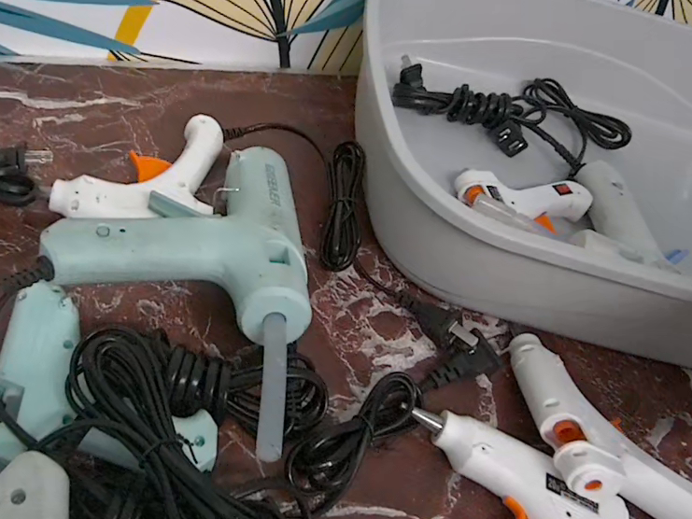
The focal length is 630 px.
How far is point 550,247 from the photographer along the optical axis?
0.371 m

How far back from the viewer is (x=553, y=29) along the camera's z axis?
0.629 m

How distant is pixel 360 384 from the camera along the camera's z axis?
385 mm

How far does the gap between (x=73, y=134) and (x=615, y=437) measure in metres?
0.383

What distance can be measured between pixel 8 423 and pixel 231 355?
13.2 cm

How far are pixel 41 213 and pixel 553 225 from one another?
373 mm

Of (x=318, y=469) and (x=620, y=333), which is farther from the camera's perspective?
(x=620, y=333)

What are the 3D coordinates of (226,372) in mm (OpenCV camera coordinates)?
(-63, 54, 314)

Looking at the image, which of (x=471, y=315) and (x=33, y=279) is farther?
(x=471, y=315)

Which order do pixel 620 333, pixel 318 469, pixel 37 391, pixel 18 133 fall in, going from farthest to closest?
pixel 620 333, pixel 18 133, pixel 318 469, pixel 37 391

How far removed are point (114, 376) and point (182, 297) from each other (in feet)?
0.311

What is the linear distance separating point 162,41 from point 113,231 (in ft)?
0.880

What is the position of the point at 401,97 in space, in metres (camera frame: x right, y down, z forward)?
(0.042, -0.132, 0.560)

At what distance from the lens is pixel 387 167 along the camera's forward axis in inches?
15.82

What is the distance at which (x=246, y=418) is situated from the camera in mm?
332

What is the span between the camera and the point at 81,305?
0.343 meters

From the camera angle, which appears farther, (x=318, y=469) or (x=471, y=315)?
(x=471, y=315)

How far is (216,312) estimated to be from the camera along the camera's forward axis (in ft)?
1.235

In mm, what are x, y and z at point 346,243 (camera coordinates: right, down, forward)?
(-3, -11, 429)

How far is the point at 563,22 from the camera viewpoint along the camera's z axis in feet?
2.055

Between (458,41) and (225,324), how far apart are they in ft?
1.225

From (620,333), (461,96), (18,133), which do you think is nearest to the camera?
(18,133)

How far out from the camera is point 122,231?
1.045 feet
